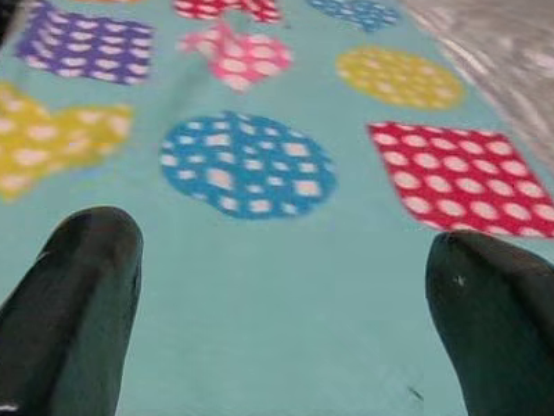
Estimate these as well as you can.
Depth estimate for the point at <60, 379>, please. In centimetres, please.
Looks like 6.0 centimetres.

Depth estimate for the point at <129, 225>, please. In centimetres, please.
Looks like 9.5 centimetres.

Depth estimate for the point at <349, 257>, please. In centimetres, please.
Looks like 34.3 centimetres.

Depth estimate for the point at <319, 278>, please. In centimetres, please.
Looks like 32.3 centimetres.

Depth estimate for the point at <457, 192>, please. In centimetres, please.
Looks like 43.2 centimetres.

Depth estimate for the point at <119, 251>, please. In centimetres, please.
Looks like 8.6 centimetres.

